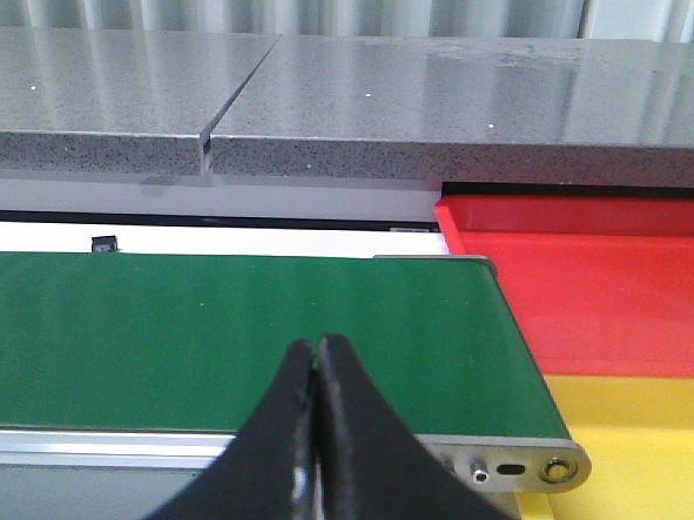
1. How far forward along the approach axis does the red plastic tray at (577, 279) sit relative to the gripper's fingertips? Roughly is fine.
13 in
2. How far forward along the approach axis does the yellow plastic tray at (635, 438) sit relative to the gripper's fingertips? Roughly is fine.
7 in
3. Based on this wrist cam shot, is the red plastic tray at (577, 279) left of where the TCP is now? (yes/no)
No
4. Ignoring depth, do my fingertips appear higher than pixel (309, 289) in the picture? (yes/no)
No
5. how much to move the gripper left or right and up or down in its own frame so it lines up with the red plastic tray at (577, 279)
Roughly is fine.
Right: 8 in, then down: 6 in
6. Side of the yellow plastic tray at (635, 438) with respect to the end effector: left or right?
Right
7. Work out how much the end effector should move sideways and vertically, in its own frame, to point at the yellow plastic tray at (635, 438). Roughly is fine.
Right: 7 in, then down: 6 in
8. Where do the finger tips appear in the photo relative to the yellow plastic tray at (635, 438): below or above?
Above
